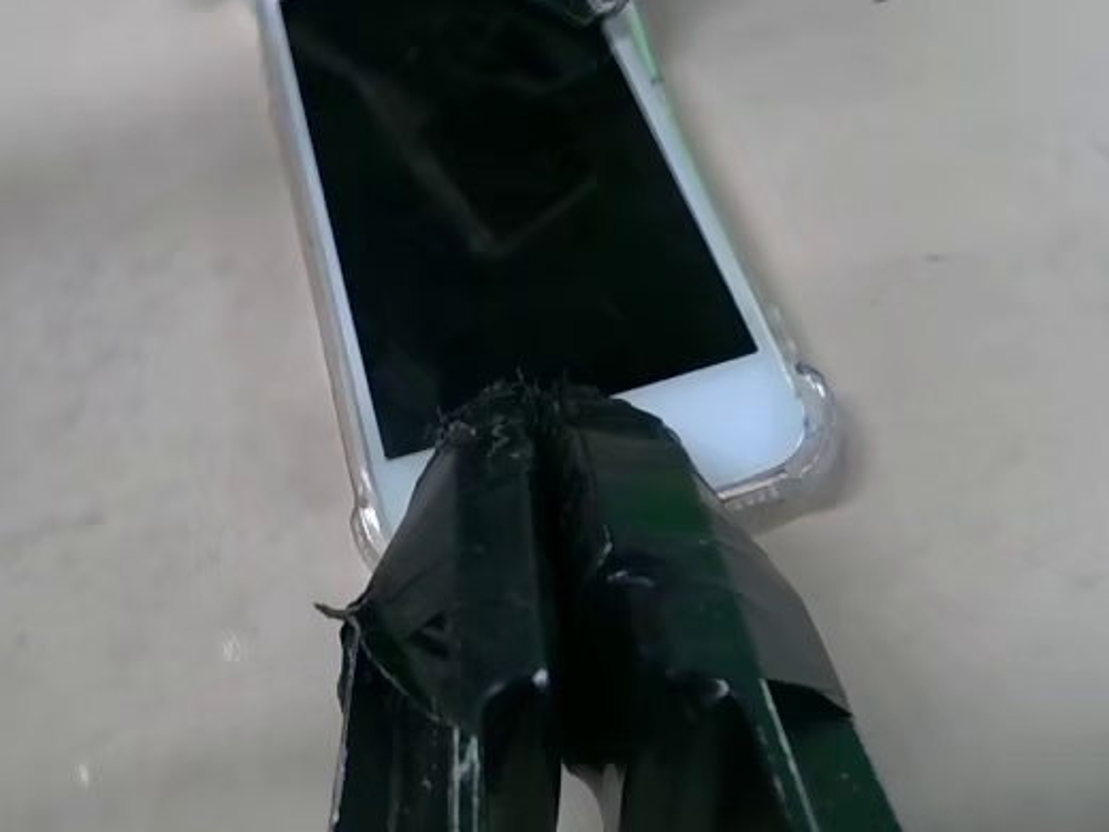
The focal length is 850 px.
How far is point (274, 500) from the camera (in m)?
0.111
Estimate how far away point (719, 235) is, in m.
0.116
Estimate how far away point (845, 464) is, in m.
0.102
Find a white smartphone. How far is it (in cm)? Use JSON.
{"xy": [506, 210], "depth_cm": 12.1}
